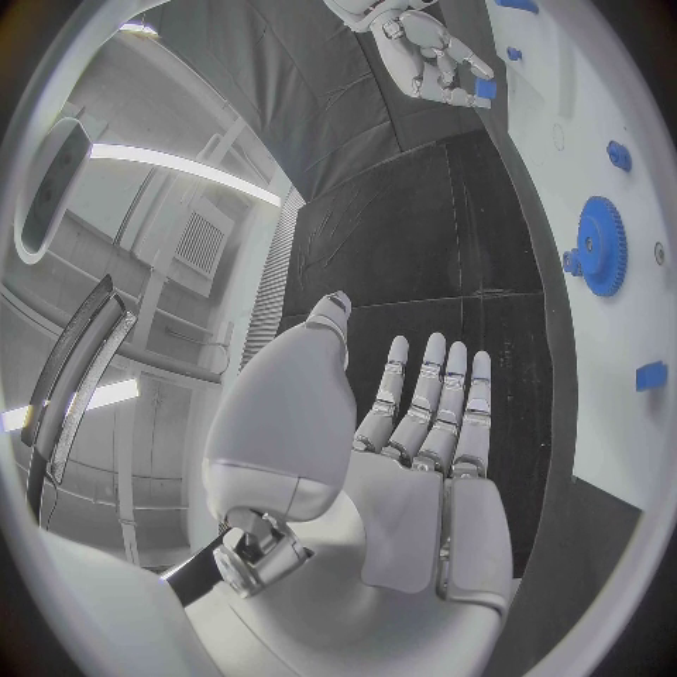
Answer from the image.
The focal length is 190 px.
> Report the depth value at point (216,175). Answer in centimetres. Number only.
122.7
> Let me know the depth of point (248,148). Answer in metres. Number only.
1.845
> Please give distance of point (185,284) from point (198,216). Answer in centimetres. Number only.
64.0
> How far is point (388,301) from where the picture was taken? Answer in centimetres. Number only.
78.8
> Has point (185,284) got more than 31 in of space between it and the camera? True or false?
True.
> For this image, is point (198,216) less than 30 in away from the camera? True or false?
False.
